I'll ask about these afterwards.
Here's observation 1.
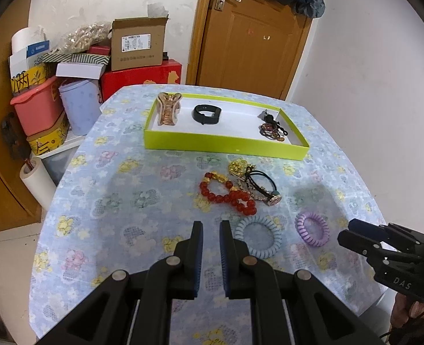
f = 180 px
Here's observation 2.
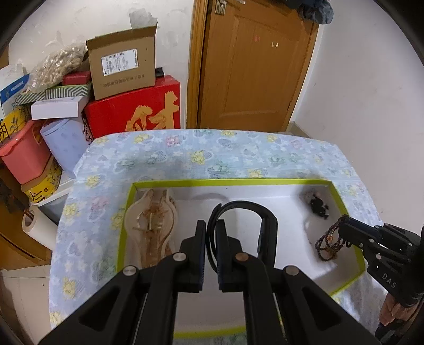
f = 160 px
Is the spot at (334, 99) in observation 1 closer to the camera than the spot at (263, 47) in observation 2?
No.
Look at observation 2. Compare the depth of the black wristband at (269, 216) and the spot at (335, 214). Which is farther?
spot at (335, 214)
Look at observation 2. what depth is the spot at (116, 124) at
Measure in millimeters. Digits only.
549
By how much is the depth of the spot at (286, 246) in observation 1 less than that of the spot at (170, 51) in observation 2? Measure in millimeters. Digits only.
370
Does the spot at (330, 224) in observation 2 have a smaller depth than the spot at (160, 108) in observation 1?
Yes.
